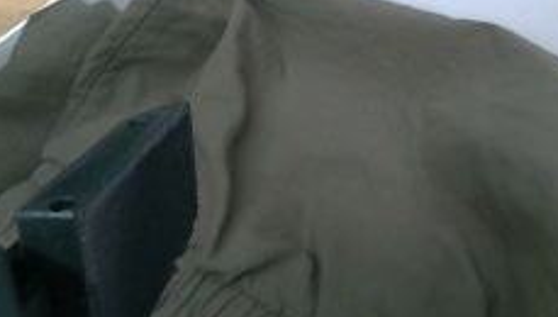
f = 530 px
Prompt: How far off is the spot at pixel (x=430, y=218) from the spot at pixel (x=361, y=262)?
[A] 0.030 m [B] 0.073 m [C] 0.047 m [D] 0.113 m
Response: A

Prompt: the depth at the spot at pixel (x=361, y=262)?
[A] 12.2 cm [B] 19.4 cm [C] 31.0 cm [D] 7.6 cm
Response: B

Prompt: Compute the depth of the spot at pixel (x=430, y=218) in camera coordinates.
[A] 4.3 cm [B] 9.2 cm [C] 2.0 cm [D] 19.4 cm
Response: D

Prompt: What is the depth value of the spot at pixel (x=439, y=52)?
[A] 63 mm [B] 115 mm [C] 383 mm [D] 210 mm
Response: D

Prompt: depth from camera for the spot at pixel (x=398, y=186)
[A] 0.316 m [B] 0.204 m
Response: B

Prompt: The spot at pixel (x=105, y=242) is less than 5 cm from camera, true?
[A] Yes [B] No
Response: B

